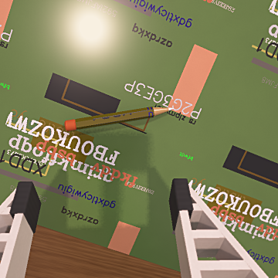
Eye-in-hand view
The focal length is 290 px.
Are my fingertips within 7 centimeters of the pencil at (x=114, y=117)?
no

